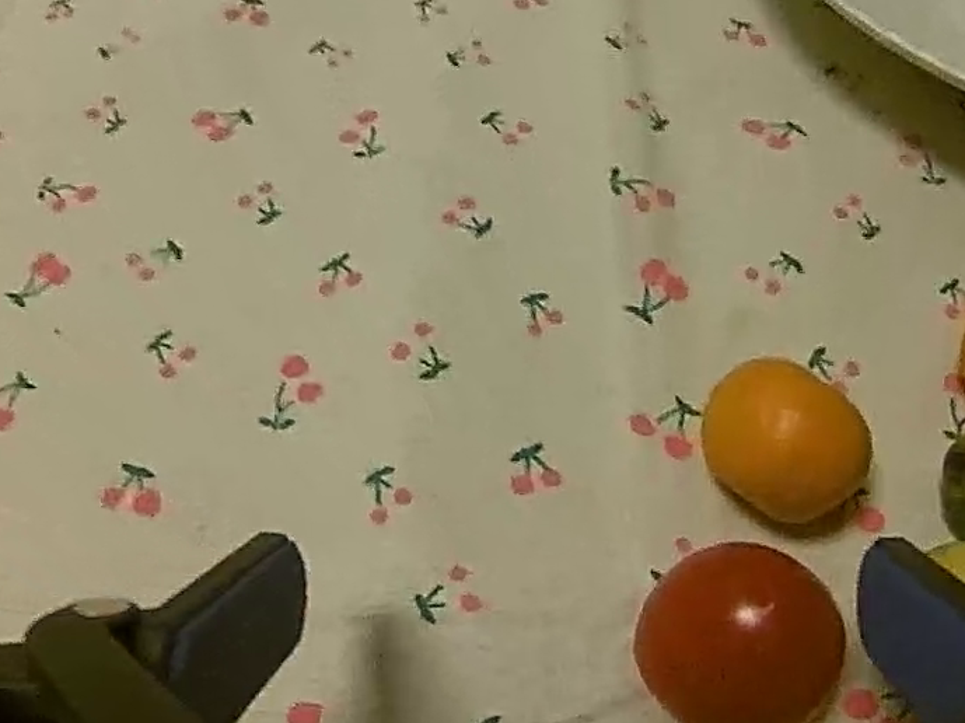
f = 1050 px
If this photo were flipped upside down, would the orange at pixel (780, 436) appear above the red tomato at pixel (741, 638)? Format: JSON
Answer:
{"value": "no"}
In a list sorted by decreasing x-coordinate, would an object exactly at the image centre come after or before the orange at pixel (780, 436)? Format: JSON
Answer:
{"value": "after"}
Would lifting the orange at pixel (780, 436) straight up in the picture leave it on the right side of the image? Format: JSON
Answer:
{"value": "yes"}
